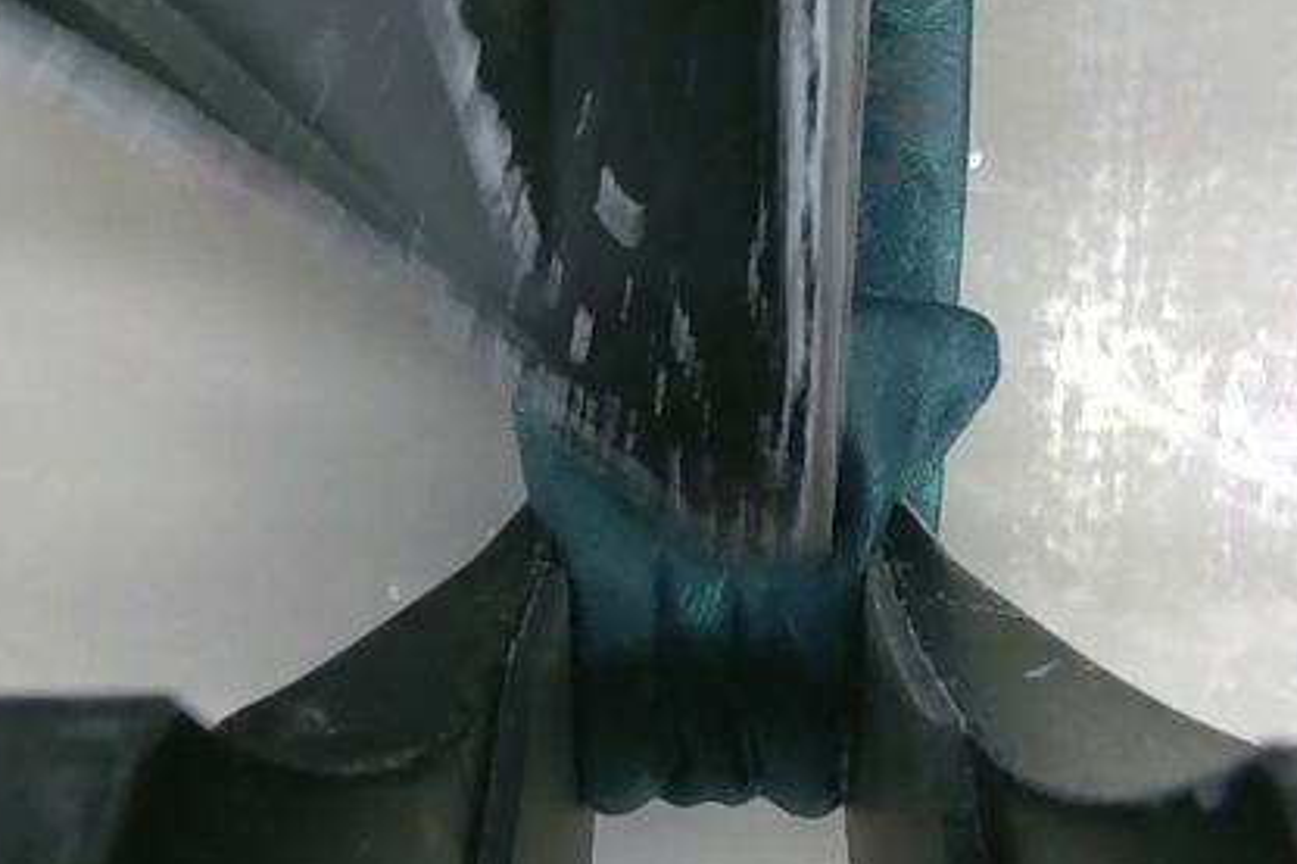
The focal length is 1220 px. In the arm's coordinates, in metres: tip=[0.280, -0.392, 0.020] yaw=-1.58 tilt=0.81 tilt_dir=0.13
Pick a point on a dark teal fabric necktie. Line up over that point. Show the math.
Dark teal fabric necktie: at (715, 669)
Where the gripper would land: (722, 492)
Gap right in the picture ≈ 0.004 m
Gap up in the picture ≈ -0.010 m
Picture right, in the arm's axes = (cos(yaw), sin(yaw)) = (cos(-1.58), sin(-1.58)) = (-0.009, -1.000)
Picture up, in the arm's axes = (-sin(yaw), cos(yaw)) = (1.000, -0.009)
Move = gap right * picture right + gap up * picture up = 0.004 * (-0.009, -1.000) + (-0.010) * (1.000, -0.009) = (-0.010, -0.004) m
Target = tip + move = (0.280, -0.392) + (-0.010, -0.004) = (0.270, -0.396) m
Distance to move = sqrt((-0.010)^2 + (-0.004)^2) = 0.011 m
Already lined up (within 0.02 m)? 0.011 < 0.02, so yes
